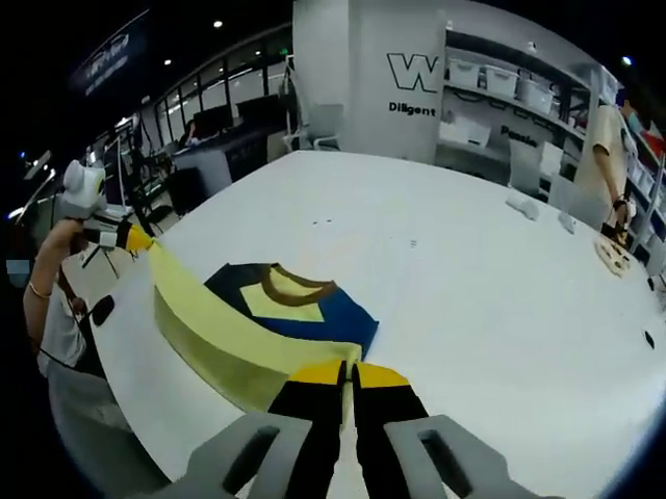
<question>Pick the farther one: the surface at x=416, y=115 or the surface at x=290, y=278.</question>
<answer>surface at x=416, y=115</answer>
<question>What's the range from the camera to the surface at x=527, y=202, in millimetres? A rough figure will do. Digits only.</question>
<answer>545</answer>
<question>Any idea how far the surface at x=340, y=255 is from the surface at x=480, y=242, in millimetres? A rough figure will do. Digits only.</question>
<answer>328</answer>
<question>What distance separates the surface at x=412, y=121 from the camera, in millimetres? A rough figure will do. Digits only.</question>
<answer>2011</answer>
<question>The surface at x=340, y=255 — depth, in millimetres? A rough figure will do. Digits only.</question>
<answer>423</answer>
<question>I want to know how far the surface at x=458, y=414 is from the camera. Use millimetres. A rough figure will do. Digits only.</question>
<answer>199</answer>
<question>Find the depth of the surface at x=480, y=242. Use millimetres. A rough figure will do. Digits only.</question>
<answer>447</answer>
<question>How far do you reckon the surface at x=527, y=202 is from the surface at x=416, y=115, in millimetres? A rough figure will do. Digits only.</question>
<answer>1994</answer>
